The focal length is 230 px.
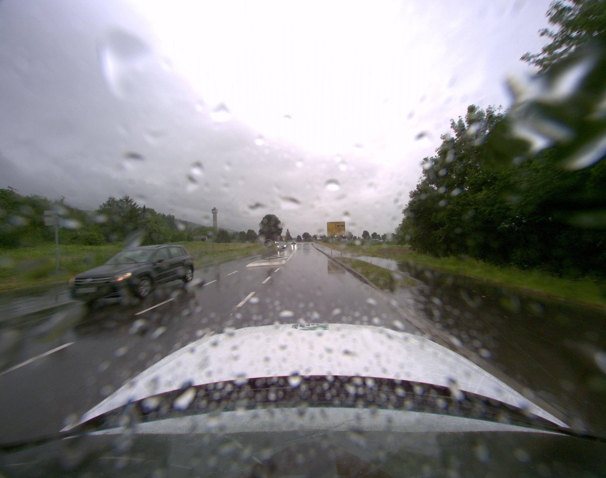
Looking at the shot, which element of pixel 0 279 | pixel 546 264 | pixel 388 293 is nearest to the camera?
pixel 388 293

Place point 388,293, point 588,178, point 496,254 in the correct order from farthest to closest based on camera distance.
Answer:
1. point 496,254
2. point 588,178
3. point 388,293

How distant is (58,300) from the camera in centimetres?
1110

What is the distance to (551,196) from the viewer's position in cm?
969

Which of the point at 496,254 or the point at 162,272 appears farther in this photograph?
the point at 496,254

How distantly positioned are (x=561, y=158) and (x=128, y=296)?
581 inches

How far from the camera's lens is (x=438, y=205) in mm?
17962

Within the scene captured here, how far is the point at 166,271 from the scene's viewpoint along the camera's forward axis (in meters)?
7.95

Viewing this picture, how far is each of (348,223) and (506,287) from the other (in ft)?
127

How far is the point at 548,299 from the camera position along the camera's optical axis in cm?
594

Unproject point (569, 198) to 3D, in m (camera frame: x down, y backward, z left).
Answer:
(-1.52, -8.99, -10.40)

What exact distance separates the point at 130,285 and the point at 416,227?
24.9 meters

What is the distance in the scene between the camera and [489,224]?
16.9 meters

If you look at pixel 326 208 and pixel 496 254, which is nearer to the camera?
pixel 496 254

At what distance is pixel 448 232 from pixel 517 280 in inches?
678

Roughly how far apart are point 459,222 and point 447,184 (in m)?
3.14

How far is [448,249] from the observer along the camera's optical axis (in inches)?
937

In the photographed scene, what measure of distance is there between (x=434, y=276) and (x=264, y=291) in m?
6.36

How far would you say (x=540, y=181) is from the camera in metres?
8.80

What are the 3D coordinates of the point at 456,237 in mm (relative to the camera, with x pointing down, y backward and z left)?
(-65, -20305, -13367)

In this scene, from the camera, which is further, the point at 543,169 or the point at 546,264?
the point at 546,264

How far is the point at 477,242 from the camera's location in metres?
17.9

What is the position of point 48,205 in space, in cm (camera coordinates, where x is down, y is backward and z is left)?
(-654, -4592, 5231)
